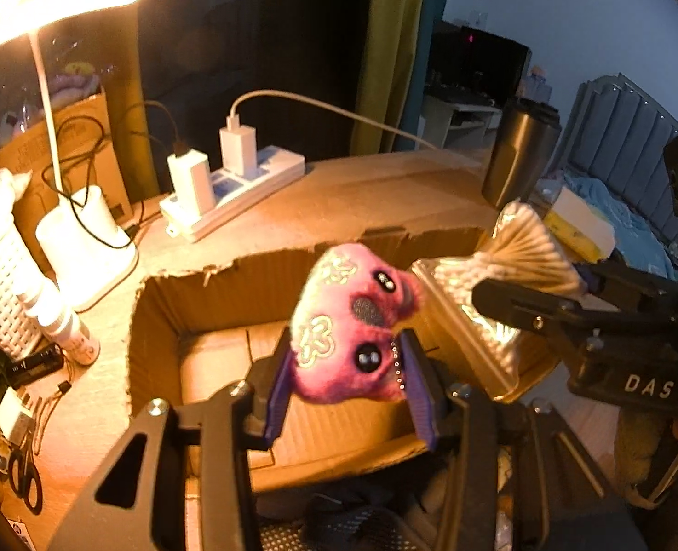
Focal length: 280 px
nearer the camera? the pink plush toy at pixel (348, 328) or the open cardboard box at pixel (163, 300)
pink plush toy
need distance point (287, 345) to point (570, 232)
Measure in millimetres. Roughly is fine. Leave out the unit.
416
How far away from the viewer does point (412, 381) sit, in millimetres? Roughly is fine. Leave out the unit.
92
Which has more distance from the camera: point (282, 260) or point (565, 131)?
point (565, 131)
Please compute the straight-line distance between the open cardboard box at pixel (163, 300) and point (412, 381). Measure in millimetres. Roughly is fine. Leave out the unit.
159
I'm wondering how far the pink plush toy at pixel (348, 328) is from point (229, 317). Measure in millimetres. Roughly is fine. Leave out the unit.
122
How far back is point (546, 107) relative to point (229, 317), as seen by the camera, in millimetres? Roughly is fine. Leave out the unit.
59
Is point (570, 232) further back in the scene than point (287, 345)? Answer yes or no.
yes
